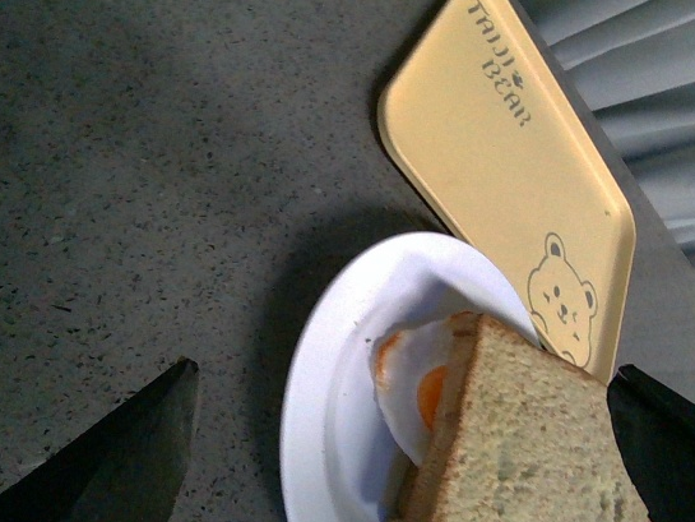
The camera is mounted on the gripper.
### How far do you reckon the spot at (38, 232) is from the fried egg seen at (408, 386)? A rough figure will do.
17 centimeters.

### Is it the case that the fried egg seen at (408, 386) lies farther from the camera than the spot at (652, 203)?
No.

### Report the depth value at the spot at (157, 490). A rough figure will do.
8 centimeters.

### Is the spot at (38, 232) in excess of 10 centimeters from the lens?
Yes.

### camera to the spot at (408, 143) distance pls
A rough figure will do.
31 centimeters.

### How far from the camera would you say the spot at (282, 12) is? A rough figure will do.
27 centimeters.

